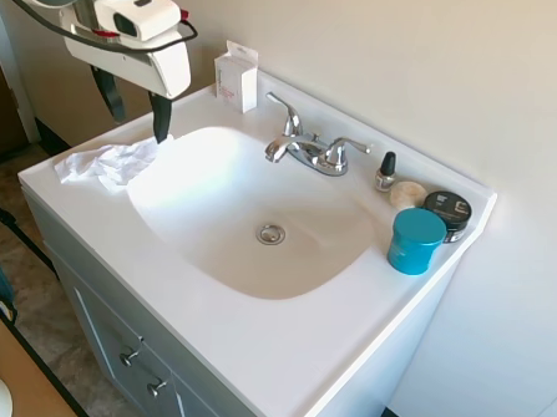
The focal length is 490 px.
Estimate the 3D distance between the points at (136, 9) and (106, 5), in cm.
3.2
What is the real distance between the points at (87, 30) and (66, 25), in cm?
3.9
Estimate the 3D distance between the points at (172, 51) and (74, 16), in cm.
15.3
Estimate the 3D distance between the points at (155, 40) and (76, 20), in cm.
13.8
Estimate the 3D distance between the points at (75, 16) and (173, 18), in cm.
14.7
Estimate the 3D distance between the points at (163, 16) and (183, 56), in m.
0.052
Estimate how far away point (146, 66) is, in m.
0.601
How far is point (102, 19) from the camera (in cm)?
55.9
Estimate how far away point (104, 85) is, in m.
0.695
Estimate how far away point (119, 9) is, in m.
0.549
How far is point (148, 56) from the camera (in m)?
0.591
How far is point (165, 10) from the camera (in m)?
0.563
